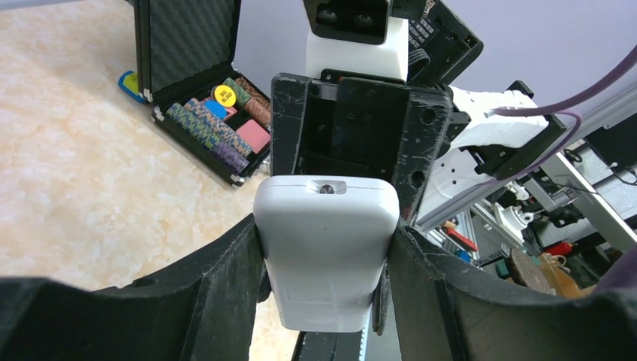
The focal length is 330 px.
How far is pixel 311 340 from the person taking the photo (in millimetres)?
534

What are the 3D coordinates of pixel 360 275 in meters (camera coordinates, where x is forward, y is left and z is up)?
(0.141, -0.016, -0.041)

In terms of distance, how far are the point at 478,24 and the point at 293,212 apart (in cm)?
75.3

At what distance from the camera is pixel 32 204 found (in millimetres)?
403

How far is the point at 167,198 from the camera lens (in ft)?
1.725

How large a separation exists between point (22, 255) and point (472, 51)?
1.672 feet

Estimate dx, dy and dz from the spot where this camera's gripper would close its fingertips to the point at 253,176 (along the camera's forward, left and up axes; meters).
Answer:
(0.531, 0.147, 0.028)

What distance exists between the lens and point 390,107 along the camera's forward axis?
0.176 meters

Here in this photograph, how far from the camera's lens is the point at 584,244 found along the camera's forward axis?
8.745ft

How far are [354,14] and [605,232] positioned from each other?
111.7 centimetres

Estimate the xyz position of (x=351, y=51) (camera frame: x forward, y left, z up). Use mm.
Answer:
(180, -16, 72)

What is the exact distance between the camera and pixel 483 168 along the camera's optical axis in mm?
499

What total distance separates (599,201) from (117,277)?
1.119m

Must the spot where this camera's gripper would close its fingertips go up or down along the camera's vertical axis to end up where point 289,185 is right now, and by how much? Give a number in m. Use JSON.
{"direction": "up", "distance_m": 0.018}

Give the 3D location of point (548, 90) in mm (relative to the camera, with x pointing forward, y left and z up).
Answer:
(721, -506, 202)

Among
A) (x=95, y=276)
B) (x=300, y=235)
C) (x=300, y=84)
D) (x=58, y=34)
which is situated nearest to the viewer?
(x=300, y=235)

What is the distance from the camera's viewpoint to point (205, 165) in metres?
0.617

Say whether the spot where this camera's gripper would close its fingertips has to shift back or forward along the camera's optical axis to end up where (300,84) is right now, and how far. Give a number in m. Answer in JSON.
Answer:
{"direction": "forward", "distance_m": 0.022}

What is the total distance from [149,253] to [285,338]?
24.4cm

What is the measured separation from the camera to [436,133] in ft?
0.543

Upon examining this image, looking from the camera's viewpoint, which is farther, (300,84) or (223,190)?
(223,190)

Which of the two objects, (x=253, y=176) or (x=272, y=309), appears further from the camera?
(x=253, y=176)

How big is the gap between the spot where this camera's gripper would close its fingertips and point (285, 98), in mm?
71

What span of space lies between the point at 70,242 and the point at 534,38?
0.888 m

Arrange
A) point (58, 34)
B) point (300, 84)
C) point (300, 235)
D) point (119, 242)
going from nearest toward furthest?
point (300, 235) → point (300, 84) → point (119, 242) → point (58, 34)

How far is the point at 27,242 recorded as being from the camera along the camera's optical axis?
14.87 inches

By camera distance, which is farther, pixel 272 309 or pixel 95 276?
pixel 272 309
